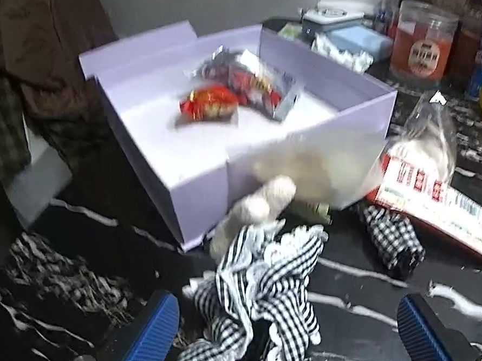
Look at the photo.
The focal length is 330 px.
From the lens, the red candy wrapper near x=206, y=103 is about 0.31 metres away.
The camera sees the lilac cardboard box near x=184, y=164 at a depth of 0.28 metres.
